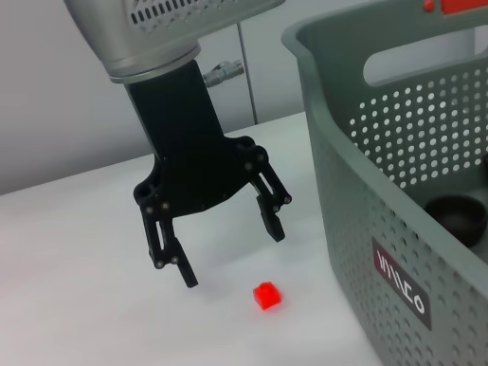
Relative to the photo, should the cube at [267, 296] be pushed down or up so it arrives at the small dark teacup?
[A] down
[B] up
B
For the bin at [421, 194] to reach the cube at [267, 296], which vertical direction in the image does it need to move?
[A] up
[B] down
B
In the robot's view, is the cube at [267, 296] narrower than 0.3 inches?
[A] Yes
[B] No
B
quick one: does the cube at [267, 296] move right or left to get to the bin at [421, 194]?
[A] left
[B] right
B
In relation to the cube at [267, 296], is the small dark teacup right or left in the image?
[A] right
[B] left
A
